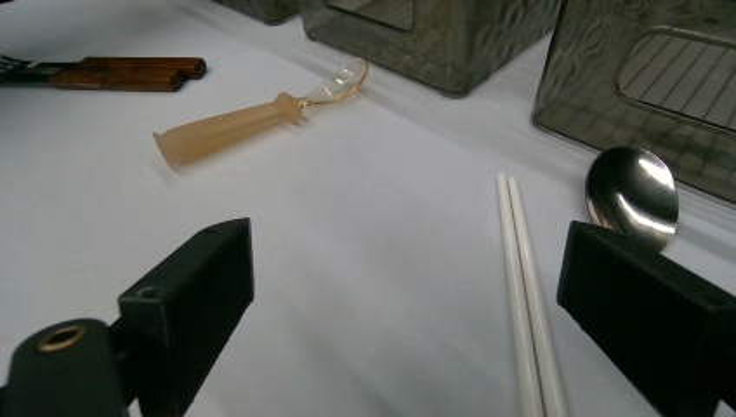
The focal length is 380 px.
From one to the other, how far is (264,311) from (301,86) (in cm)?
16.1

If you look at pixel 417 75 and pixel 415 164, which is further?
pixel 417 75

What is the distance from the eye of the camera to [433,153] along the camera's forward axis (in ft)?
0.648

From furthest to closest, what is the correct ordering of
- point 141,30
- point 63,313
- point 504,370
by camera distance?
point 141,30
point 63,313
point 504,370

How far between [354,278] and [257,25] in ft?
0.882

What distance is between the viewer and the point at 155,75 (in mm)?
258

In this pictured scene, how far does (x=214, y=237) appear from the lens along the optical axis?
0.079 m

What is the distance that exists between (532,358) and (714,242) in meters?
0.095

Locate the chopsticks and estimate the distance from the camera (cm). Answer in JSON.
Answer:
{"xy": [525, 304], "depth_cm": 13.8}

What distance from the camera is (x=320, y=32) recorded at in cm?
28.1

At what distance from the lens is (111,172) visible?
0.208 meters

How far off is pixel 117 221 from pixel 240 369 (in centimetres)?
10.6

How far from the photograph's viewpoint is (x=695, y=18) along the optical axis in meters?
0.134

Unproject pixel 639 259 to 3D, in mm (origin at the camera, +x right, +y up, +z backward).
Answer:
(55, -10, -76)

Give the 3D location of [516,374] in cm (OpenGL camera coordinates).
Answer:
(4.9, -5.5, -12.4)

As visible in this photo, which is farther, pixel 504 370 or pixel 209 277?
pixel 504 370

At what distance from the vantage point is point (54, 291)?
0.160 m

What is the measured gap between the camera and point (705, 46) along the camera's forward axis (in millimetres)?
136
